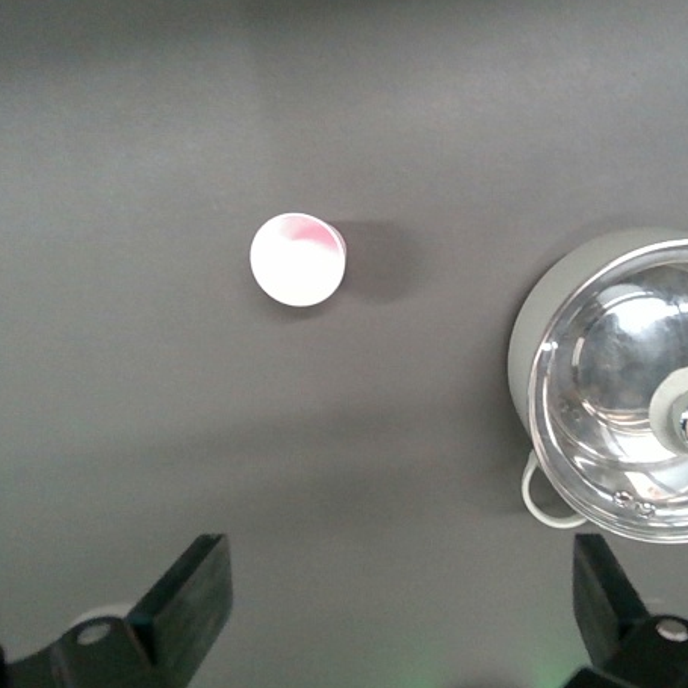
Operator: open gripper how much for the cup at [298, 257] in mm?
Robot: 82 millimeters
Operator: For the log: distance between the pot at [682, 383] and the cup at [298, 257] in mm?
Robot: 334 millimeters
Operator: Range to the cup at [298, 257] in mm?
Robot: 524 millimeters
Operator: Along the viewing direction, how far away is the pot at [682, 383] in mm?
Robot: 418 millimeters
